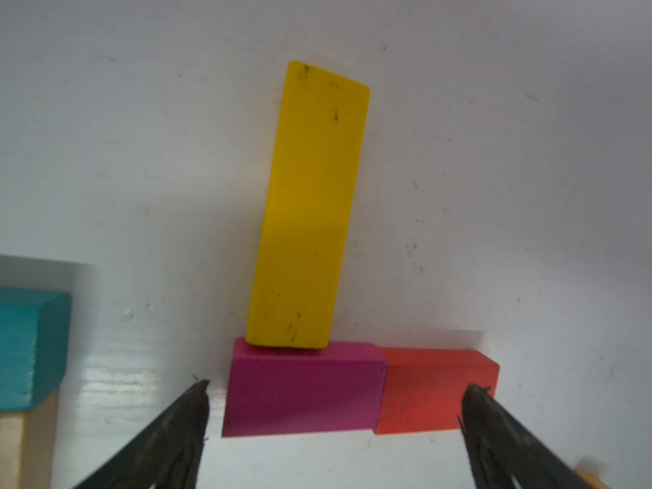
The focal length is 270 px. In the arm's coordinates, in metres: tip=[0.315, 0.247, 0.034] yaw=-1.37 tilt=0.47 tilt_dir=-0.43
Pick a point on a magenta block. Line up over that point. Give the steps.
Magenta block: pixel (302, 390)
Spot straight below the gripper: (330, 379)
Gap right in the picture ≈ -0.012 m
Gap up in the picture ≈ -0.002 m
Picture right, in the arm's axes = (cos(yaw), sin(yaw)) = (cos(-1.37), sin(-1.37)) = (0.199, -0.980)
Picture up, in the arm's axes = (-sin(yaw), cos(yaw)) = (0.980, 0.199)
Move = gap right × picture right + gap up × picture up = -0.012 × (0.199, -0.980) + (-0.002) × (0.980, 0.199) = (-0.004, 0.011) m
Goal = tip + move = (0.315, 0.247) + (-0.004, 0.011) = (0.311, 0.258) m
Distance to move = √((-0.004)² + 0.011²) = 0.012 m
Lined up already (within 0.02 m)? 0.012 < 0.02, so yes
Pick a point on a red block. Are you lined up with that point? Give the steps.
Red block: pixel (423, 393)
Spot straight below the gripper: (330, 379)
Gap right in the picture ≈ 0.042 m
Gap up in the picture ≈ -0.013 m
Picture right, in the arm's axes = (cos(yaw), sin(yaw)) = (cos(-1.37), sin(-1.37)) = (0.199, -0.980)
Picture up, in the arm's axes = (-sin(yaw), cos(yaw)) = (0.980, 0.199)
Move = gap right × picture right + gap up × picture up = 0.042 × (0.199, -0.980) + (-0.013) × (0.980, 0.199) = (-0.004, -0.044) m
Goal = tip + move = (0.315, 0.247) + (-0.004, -0.044) = (0.311, 0.203) m
Distance to move = √((-0.004)² + (-0.044)²) = 0.044 m
Lined up (within 0.02 m)? 0.044 ≥ 0.02, so no
